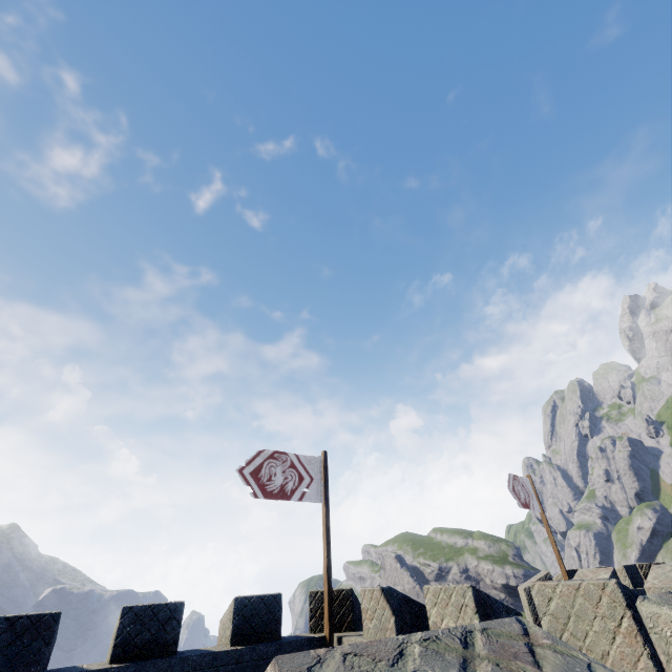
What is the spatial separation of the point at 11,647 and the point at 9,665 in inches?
11.1

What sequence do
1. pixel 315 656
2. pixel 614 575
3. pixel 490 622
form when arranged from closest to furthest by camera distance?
pixel 315 656 → pixel 490 622 → pixel 614 575

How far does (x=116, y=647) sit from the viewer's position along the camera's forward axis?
7.31 meters

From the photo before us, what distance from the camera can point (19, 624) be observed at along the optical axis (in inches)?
269

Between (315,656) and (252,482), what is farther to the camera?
(252,482)

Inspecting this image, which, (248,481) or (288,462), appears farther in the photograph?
(288,462)

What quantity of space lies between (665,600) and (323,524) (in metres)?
9.29

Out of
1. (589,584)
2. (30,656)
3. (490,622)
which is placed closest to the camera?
(490,622)

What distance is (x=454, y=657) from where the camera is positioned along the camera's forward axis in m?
1.27

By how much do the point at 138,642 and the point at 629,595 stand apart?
949 cm

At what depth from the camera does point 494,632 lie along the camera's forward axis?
4.87 ft

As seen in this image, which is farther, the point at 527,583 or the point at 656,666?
the point at 527,583

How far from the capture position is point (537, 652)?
1.38 meters

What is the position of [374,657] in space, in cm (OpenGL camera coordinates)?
(14, -115, -120)

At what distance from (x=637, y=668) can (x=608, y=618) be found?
18.6 inches

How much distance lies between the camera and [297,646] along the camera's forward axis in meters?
8.65

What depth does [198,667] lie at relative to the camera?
757 centimetres

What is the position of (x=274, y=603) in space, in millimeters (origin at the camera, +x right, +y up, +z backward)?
(-1670, -7263, -9133)

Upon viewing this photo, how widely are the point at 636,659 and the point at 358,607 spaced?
25.4 ft

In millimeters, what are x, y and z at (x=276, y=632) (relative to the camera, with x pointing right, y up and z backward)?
(-1556, -7780, -8812)

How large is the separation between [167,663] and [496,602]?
281 inches

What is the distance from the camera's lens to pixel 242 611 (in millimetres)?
8695

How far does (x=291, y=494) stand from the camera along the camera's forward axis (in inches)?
399
